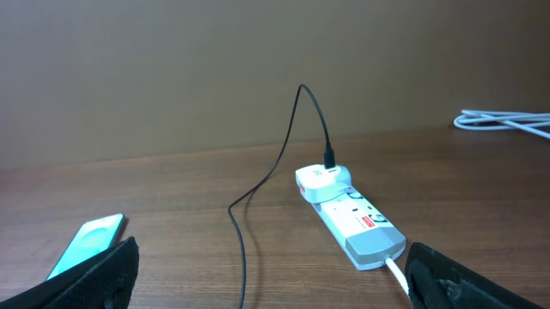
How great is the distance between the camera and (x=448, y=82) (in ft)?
1.823

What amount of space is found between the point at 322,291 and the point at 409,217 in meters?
0.159

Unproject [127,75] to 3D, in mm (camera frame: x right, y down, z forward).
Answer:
(-312, -170, 597)

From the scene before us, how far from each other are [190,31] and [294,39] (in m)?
0.206

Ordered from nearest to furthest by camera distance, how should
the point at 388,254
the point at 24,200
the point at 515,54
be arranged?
1. the point at 388,254
2. the point at 515,54
3. the point at 24,200

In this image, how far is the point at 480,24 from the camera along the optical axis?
1.658ft

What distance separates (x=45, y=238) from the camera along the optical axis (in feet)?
1.444

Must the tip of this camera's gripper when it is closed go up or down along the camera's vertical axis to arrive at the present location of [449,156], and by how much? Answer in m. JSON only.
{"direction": "up", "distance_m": 0.030}

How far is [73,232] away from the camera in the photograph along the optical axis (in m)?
0.443

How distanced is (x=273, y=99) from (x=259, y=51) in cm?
10.3

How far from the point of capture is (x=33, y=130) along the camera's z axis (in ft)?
2.221

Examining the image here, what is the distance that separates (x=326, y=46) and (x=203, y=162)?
348 mm

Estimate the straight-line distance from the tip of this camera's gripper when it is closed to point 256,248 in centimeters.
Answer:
27.1

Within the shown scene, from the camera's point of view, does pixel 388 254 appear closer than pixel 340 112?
Yes

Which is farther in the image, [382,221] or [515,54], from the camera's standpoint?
[515,54]

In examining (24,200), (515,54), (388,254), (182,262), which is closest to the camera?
(388,254)

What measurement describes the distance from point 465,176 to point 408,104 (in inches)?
8.35

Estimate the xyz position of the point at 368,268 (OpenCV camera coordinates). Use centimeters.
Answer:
(10.2, 12.2, 29.5)

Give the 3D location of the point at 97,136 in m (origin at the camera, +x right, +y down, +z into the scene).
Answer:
(-0.423, -0.043, 0.670)

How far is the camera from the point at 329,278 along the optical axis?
0.296 metres

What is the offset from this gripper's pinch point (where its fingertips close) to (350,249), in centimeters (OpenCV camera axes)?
(8.6, 7.1, 21.1)

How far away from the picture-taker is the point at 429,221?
34.8 cm

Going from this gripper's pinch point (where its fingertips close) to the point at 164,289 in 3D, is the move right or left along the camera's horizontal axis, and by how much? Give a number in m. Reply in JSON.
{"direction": "left", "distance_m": 0.122}

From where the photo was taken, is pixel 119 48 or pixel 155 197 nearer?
pixel 155 197

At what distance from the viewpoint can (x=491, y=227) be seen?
32.4 cm

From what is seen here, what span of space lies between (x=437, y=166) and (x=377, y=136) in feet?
0.510

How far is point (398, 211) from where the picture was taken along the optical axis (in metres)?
0.373
